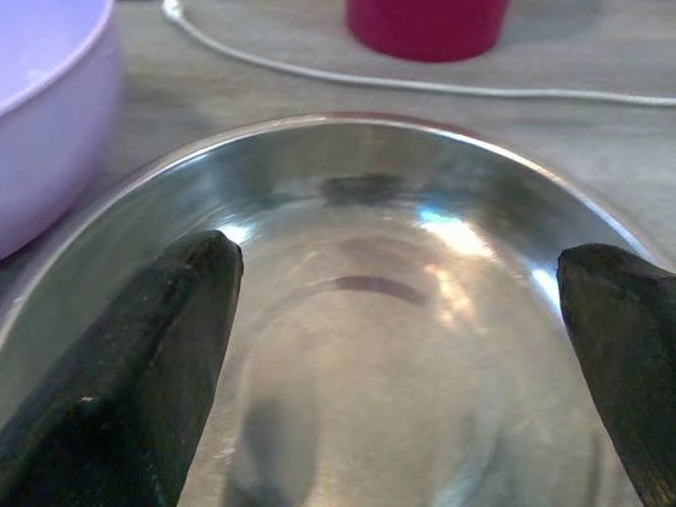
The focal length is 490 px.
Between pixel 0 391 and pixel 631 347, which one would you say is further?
pixel 0 391

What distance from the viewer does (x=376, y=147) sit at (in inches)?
5.90

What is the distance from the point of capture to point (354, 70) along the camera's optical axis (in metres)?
0.225

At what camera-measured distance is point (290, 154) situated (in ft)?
0.486

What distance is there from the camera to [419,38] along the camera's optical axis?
22.4 cm

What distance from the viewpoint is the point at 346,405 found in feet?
0.408

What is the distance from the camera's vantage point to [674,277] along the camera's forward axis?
7.5 cm

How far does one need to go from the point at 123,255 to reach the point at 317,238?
5.7 cm

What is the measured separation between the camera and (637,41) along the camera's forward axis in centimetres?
25.0

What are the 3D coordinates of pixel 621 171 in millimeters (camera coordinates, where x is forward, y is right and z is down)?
(184, 110, -32)

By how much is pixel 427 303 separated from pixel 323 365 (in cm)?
3.6

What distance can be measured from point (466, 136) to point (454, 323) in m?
0.057

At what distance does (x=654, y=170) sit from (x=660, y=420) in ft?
0.502

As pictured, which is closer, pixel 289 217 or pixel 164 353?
pixel 164 353

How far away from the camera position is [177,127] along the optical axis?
19.5 centimetres

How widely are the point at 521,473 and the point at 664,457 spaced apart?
53 millimetres

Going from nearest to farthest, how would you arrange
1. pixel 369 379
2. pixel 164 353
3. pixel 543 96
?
pixel 164 353, pixel 369 379, pixel 543 96

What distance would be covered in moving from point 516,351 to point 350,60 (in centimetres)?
16.1

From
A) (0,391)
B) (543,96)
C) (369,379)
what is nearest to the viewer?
(0,391)

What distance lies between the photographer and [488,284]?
5.75 inches

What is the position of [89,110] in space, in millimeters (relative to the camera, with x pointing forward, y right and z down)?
(121, -61, -35)

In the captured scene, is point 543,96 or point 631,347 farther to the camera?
point 543,96

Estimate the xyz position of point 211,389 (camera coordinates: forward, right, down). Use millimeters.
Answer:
(85, -22, 23)
